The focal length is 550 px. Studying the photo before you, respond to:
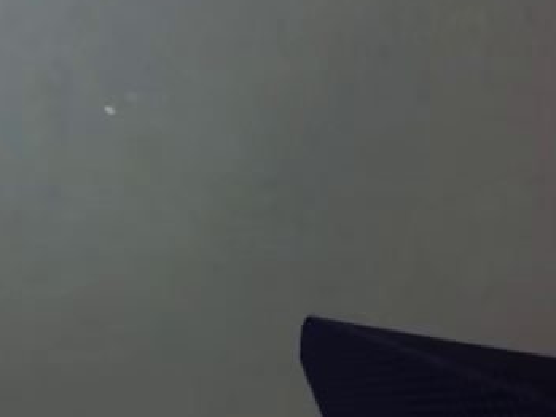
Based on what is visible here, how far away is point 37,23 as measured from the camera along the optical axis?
545mm

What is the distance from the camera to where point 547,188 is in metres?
0.62

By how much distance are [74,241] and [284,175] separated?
0.24 meters

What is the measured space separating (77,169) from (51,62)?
123 mm

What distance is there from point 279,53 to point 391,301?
0.975 ft

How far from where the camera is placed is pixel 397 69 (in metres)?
0.59

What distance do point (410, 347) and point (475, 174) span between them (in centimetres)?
57.0

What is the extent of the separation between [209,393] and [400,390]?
55.8cm

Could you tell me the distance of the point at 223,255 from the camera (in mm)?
587

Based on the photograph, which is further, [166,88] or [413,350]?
[166,88]

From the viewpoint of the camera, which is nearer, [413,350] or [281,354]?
[413,350]

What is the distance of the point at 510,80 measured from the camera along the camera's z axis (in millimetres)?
602

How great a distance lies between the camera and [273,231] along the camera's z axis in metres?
0.59

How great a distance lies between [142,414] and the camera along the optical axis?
23.35 inches

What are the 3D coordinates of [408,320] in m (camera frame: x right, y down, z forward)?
(0.153, 0.126, 0.611)

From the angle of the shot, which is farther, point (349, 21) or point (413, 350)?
point (349, 21)

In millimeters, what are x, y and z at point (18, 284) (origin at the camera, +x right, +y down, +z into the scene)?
(-288, 89, 568)

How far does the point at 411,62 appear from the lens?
0.59m

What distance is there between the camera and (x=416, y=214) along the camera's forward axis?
602mm

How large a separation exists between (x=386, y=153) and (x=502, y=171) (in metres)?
0.15

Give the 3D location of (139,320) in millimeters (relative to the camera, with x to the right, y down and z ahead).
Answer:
(-149, 125, 584)
